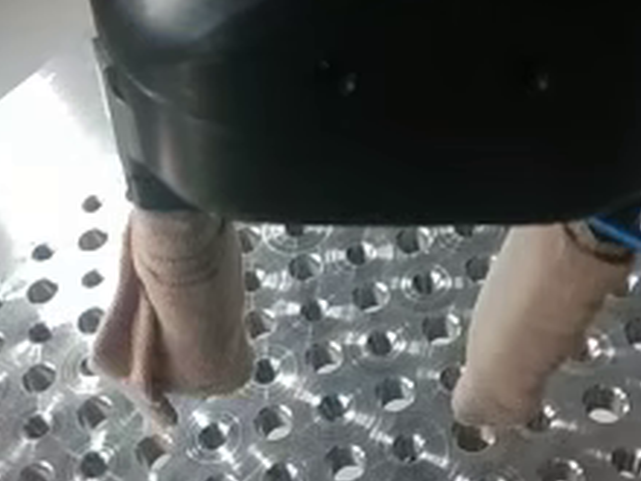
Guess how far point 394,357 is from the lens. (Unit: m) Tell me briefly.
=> Around 0.203 m.
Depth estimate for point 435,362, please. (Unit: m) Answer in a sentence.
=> That's 0.200 m.
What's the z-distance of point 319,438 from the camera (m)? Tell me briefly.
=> Estimated at 0.193 m.
